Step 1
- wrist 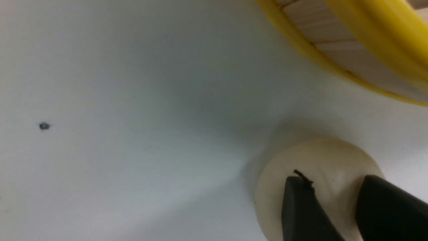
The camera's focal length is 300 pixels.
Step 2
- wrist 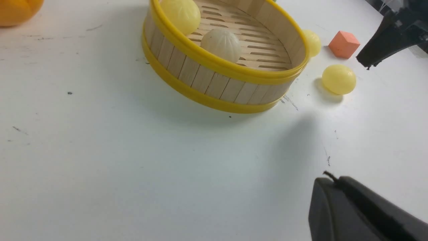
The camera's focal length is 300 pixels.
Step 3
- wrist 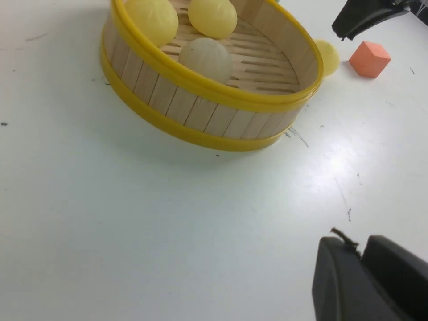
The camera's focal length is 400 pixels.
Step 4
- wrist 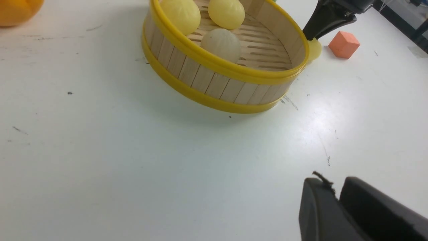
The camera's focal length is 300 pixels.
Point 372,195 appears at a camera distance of 10.0 centimeters.
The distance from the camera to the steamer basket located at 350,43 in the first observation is 9.6 centimeters.
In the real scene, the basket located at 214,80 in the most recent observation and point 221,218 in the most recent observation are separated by 15.2 centimeters, point to point.
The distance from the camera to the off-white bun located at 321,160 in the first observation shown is 12.0 centimeters.
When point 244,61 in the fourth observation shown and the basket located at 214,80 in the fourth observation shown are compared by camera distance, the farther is point 244,61 in the fourth observation shown.
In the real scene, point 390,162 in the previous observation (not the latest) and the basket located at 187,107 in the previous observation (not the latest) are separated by 27.1 centimeters, point to point.
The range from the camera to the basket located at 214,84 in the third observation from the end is 34.8 centimeters.
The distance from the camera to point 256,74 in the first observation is 13.3 centimeters.
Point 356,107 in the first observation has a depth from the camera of 14.1 centimeters.
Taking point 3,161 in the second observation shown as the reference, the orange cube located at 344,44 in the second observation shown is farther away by 32.7 centimeters.
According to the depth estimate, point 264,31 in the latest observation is 48.9 centimeters from the camera.
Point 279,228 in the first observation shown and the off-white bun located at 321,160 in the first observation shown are 3.3 centimeters apart.
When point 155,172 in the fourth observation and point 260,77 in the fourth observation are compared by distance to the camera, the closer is point 155,172 in the fourth observation.
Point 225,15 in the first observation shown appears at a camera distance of 12.7 centimeters.
